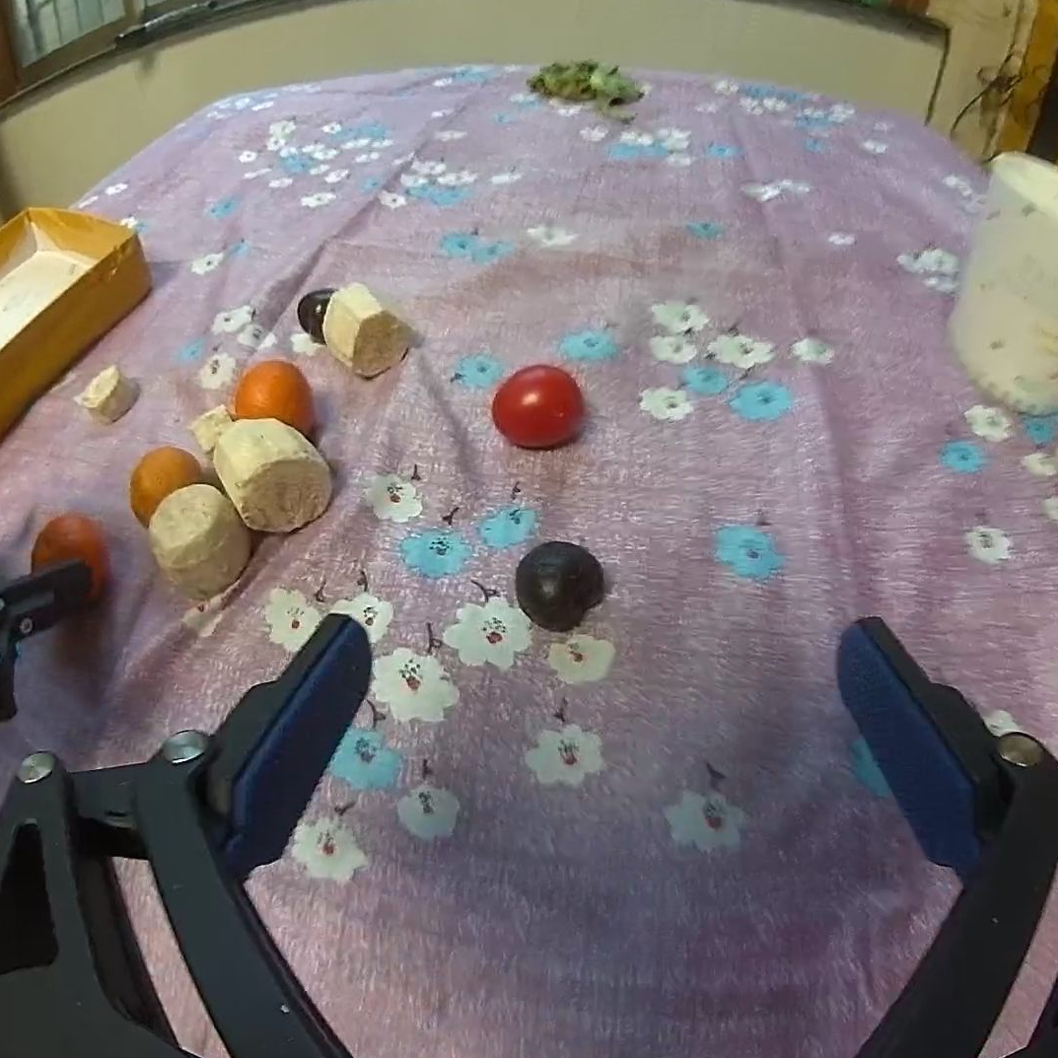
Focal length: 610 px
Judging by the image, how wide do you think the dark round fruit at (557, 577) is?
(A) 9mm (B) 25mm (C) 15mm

(B) 25mm

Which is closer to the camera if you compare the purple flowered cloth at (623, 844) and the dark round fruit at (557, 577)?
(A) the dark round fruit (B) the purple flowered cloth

(B) the purple flowered cloth

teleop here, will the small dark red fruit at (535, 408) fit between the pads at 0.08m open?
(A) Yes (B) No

(A) Yes

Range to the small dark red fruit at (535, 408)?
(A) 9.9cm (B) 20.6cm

(B) 20.6cm

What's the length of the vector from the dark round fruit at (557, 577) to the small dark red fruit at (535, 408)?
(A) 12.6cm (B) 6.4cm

(B) 6.4cm

